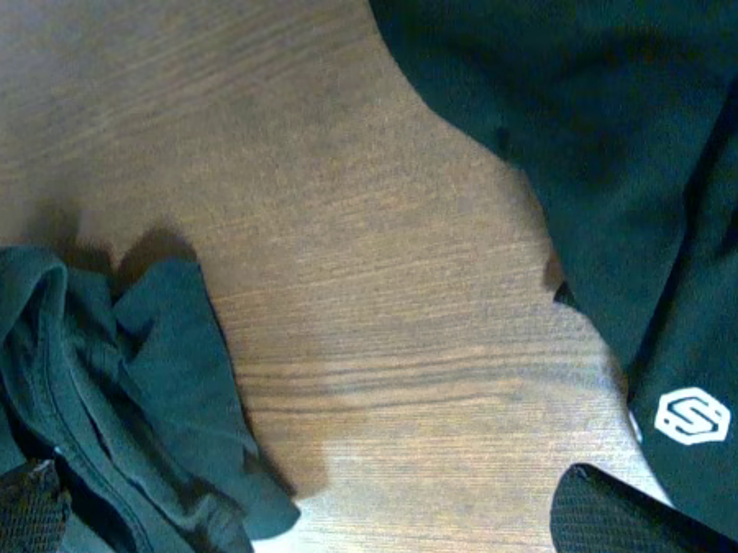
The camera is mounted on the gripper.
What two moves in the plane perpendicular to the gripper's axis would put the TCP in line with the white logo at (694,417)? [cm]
14.1 right, then 5.1 down

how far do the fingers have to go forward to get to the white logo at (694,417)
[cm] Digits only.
8.7

